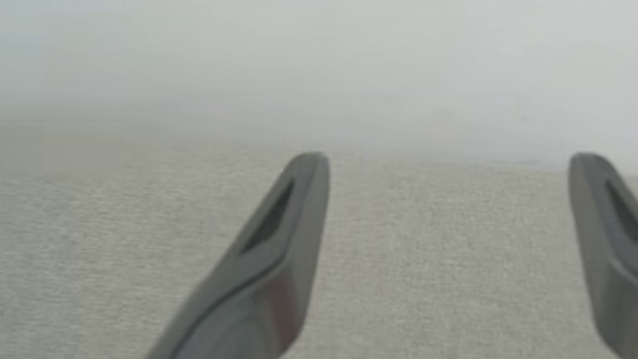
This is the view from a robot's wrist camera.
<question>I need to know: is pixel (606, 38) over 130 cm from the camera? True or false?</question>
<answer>False</answer>
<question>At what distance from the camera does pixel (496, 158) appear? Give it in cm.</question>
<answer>65.1 cm or so.</answer>
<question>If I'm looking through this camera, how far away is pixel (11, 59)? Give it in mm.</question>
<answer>Roughly 684 mm from the viewpoint.</answer>
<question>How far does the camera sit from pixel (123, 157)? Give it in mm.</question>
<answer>I'd estimate 468 mm.</answer>
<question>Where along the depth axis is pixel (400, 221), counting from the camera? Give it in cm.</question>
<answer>About 40.1 cm.</answer>
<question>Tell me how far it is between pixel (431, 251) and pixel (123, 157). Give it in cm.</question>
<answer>That's roughly 23.3 cm.</answer>
